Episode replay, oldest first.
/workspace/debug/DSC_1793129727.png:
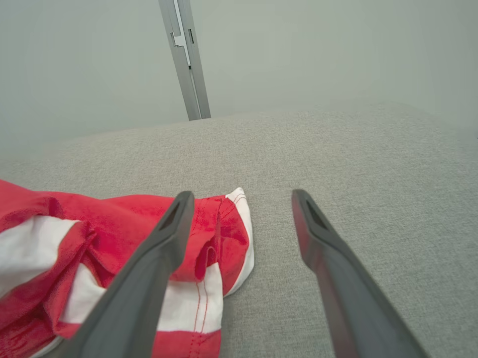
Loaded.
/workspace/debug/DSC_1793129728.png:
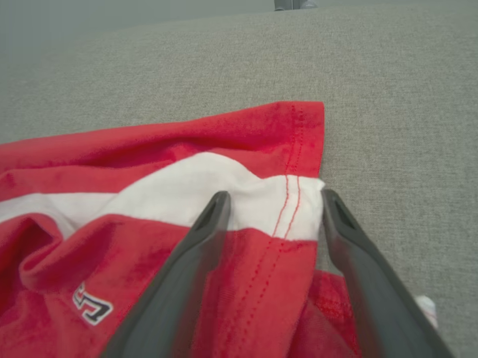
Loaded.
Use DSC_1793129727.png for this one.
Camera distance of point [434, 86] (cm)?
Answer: 75.4
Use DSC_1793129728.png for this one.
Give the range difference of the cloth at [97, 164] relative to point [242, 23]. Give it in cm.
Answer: -8.2
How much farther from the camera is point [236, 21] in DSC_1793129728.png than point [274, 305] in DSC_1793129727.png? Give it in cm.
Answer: 7.9
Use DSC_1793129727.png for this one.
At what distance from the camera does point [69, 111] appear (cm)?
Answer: 71.2
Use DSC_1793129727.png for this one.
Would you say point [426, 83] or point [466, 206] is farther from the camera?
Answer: point [426, 83]
